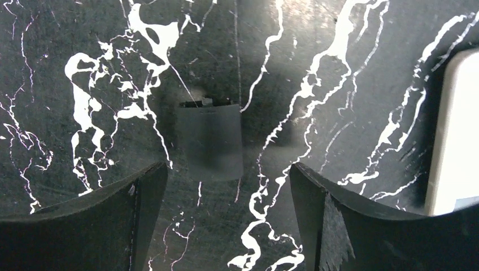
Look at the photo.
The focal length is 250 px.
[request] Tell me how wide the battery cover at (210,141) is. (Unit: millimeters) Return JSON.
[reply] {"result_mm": 44}
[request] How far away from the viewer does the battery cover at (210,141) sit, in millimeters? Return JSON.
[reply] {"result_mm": 165}
